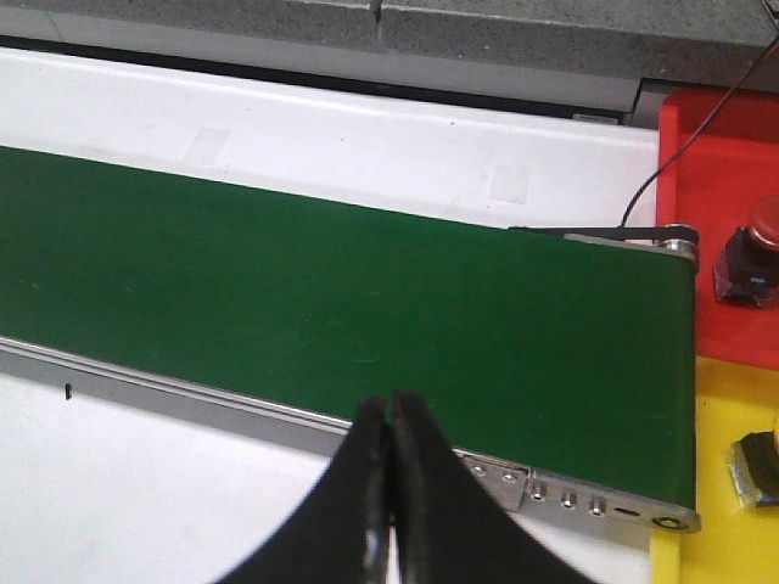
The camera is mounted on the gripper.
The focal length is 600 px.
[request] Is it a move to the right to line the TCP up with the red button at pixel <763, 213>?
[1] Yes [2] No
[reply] [1]
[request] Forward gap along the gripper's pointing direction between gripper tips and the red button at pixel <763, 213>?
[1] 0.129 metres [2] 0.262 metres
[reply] [2]
